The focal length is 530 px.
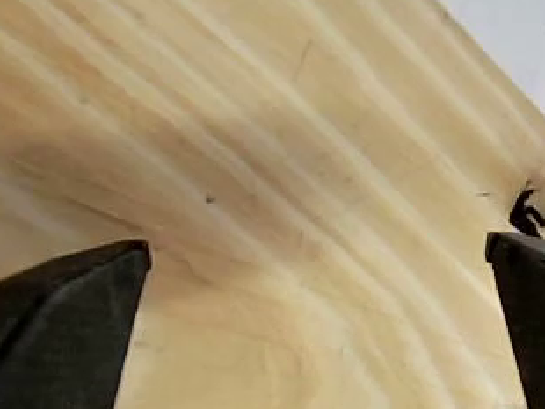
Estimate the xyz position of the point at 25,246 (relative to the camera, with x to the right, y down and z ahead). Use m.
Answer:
(-0.044, 0.008, 0.103)

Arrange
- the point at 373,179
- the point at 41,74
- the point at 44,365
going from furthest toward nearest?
the point at 373,179, the point at 41,74, the point at 44,365

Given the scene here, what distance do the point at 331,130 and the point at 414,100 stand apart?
0.084 ft

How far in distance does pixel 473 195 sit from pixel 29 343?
118 millimetres

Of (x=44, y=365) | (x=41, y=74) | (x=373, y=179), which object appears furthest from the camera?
(x=373, y=179)

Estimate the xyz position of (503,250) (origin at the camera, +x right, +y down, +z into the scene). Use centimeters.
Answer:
(4.2, 0.9, 9.4)

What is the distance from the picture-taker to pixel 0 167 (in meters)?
0.100

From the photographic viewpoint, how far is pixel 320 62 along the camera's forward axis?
0.123 meters

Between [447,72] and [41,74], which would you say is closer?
[41,74]

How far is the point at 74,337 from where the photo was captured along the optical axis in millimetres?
78

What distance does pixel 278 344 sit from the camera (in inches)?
5.04

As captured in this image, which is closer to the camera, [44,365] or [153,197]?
[44,365]

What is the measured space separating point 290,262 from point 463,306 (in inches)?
2.32

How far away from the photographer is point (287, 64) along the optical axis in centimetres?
11.9

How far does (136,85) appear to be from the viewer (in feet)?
0.352

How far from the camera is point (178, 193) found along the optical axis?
0.114 m

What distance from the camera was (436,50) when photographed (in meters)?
0.135

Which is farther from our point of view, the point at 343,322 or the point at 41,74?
the point at 343,322

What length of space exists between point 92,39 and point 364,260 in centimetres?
7.9

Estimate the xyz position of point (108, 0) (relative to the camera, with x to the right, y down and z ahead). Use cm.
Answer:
(-3.0, -3.8, 10.3)

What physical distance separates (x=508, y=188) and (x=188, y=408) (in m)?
0.105

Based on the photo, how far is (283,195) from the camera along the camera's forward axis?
0.404ft

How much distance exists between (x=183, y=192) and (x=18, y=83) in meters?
0.035
